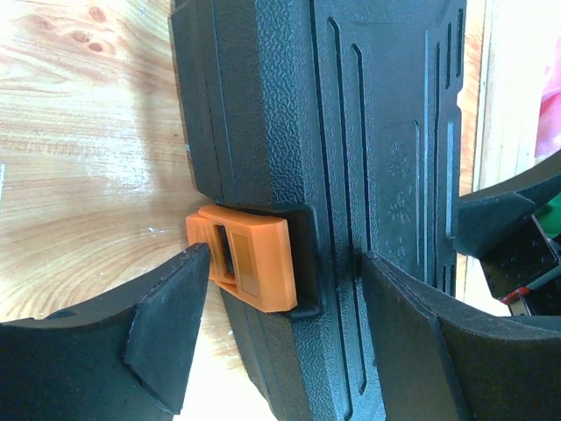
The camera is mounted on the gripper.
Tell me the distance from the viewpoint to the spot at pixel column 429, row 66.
About 0.157 metres.

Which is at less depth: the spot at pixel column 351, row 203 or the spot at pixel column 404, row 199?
The spot at pixel column 351, row 203.

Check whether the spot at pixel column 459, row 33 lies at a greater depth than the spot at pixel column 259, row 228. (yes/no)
Yes.

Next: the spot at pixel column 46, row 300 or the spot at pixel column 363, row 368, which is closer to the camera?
The spot at pixel column 46, row 300.

